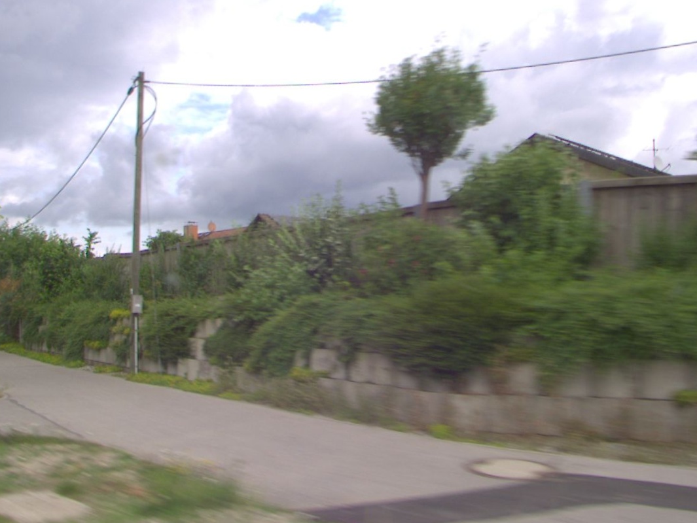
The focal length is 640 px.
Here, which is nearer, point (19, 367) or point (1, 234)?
point (19, 367)

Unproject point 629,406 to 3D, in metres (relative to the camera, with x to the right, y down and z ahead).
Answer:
(2.89, 1.44, 6.69)

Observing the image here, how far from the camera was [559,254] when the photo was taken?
8496mm

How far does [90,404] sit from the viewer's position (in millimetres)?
8796

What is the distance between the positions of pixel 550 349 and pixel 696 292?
66.2 inches

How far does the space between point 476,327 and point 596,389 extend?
142 centimetres

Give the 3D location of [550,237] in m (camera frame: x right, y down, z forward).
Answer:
(2.83, -0.31, 9.15)

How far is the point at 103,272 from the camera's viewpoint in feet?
66.1

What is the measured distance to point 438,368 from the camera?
25.2ft

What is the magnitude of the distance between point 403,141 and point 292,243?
2.90 m

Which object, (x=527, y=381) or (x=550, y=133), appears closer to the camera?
(x=527, y=381)

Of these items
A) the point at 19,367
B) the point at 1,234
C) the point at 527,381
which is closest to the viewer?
the point at 527,381

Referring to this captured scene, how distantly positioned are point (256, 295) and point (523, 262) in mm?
4805

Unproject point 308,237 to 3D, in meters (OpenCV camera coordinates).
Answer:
(-0.80, -0.45, 12.77)

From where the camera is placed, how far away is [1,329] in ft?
80.4

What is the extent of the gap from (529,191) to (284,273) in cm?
444

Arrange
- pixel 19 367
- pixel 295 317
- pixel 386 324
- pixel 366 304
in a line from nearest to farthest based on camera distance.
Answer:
pixel 386 324 → pixel 366 304 → pixel 295 317 → pixel 19 367

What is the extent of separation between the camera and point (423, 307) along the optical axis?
7897mm

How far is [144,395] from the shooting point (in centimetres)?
996

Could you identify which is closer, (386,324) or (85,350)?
(386,324)

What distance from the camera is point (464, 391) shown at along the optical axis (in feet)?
24.0

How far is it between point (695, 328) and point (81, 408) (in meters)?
7.38

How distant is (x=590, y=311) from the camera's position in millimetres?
6992
